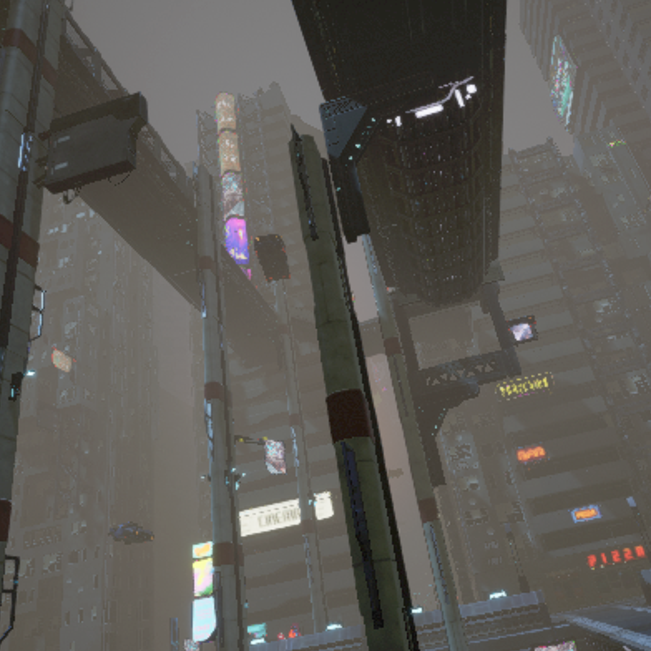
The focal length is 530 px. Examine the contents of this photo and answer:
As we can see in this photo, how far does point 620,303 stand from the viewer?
50919 millimetres

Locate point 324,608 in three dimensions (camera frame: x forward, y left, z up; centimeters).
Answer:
(3892, 0, -2154)

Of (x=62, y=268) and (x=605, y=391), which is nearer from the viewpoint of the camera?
(x=605, y=391)

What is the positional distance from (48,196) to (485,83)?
272 ft

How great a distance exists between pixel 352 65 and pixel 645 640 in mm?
21902

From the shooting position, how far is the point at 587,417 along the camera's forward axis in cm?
4562

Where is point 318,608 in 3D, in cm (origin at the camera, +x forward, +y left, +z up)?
(3817, 49, -2111)

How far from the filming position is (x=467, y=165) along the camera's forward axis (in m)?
19.4

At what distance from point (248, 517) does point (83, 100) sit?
37.4 meters

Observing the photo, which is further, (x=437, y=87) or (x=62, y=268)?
(x=62, y=268)

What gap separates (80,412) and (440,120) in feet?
193

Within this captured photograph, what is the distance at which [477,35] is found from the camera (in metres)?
15.8

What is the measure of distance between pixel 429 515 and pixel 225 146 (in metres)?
64.7

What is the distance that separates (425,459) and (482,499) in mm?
23006

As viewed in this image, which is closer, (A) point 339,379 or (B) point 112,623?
(A) point 339,379

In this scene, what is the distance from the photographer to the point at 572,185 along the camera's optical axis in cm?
6003

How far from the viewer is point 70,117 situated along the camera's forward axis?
2141 cm

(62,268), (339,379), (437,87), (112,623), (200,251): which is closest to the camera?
(339,379)

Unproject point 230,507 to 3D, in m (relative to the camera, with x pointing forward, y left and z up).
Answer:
(28.32, 5.03, -9.82)

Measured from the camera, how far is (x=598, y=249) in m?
53.2

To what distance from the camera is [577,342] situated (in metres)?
48.6

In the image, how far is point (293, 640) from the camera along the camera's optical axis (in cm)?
3607

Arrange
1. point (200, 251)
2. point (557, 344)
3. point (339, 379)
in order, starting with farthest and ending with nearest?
point (557, 344) > point (200, 251) > point (339, 379)
